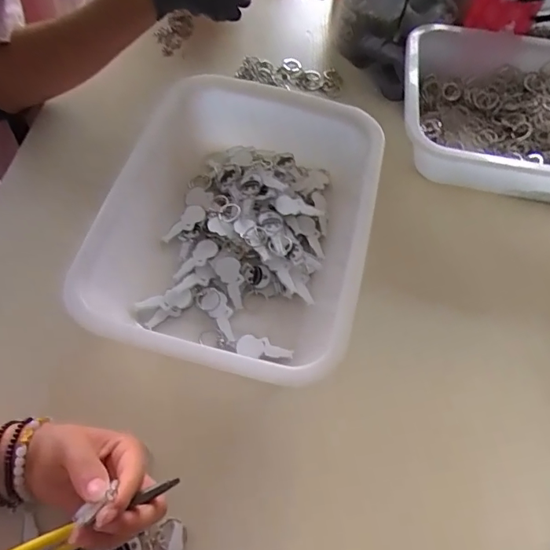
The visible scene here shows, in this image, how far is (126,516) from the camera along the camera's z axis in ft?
1.00

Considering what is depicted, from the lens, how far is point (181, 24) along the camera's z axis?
2.344 feet

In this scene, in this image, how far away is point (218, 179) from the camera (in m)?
0.55

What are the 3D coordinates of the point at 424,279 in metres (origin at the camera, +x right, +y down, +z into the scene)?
(0.172, 0.005, 0.537)

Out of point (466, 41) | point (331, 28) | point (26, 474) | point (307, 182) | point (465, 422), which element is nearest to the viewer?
point (26, 474)

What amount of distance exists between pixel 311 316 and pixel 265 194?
14.7 centimetres

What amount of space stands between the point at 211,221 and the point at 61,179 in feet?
0.69

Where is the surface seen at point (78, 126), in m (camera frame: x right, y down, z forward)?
(-0.246, -0.185, 0.585)

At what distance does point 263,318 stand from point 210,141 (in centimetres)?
24.4

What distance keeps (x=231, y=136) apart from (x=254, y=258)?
0.578 feet

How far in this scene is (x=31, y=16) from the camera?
0.60 metres

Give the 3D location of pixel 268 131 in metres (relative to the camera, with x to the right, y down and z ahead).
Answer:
(-0.008, -0.175, 0.570)

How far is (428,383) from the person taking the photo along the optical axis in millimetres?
504

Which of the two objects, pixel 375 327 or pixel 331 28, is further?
pixel 331 28

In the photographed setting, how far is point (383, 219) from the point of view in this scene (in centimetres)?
54.9

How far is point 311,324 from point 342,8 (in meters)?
0.52

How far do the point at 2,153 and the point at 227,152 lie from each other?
496mm

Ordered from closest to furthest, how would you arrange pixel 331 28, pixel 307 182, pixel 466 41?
pixel 307 182 < pixel 466 41 < pixel 331 28

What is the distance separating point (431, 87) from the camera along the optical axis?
66.6cm

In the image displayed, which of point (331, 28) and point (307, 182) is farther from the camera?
point (331, 28)

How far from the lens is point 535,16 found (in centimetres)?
64.2

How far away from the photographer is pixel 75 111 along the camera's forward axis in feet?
1.98

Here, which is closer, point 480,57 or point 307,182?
point 307,182
